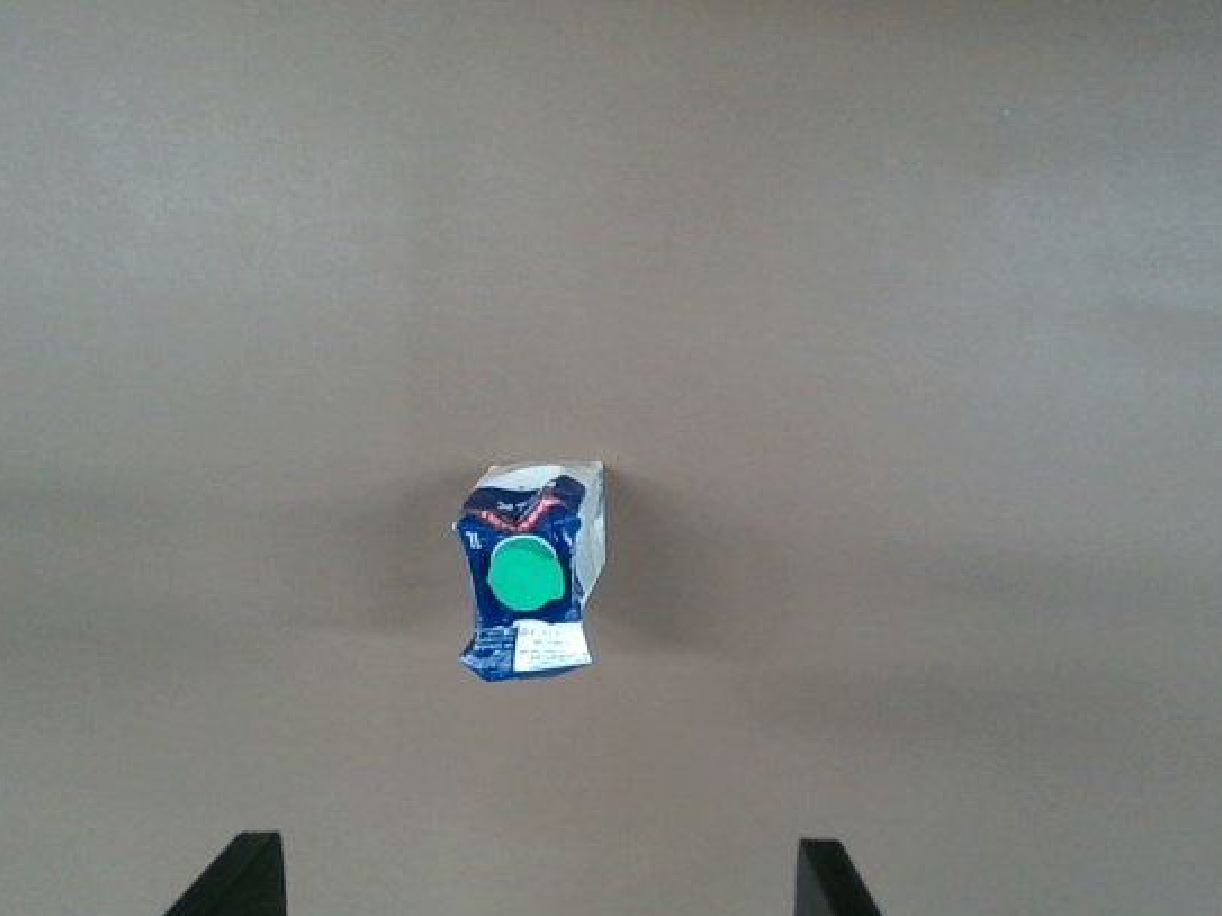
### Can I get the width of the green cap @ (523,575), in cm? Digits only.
3

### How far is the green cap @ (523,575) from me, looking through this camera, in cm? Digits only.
39

